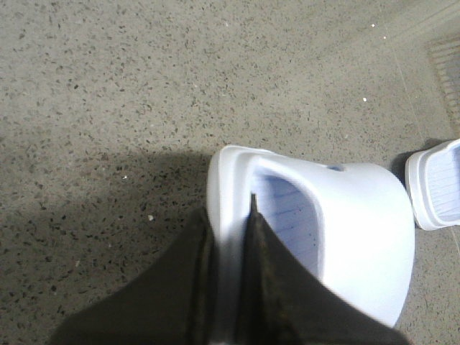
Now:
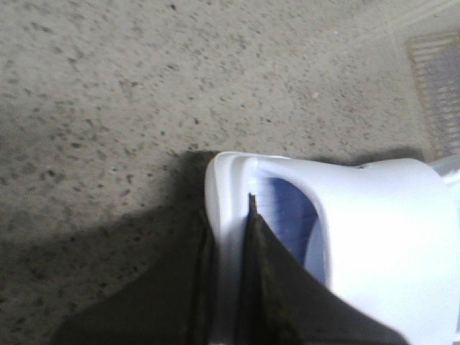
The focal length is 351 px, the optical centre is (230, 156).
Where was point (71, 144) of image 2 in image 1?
hidden
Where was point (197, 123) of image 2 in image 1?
hidden
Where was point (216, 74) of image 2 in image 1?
[286, 137]
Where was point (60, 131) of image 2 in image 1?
hidden
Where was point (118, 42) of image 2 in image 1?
[239, 132]
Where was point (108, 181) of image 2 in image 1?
hidden
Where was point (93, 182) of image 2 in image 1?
hidden
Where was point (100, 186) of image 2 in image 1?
hidden
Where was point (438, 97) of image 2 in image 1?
out of view
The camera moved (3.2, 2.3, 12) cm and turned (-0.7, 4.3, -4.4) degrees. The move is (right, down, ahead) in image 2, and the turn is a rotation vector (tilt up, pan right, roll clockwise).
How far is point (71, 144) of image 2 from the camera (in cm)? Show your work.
In image 1: hidden, so can't triangulate
Depth ≈ 11.8 cm
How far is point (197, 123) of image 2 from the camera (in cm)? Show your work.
In image 1: hidden, so can't triangulate
Depth ≈ 15.6 cm
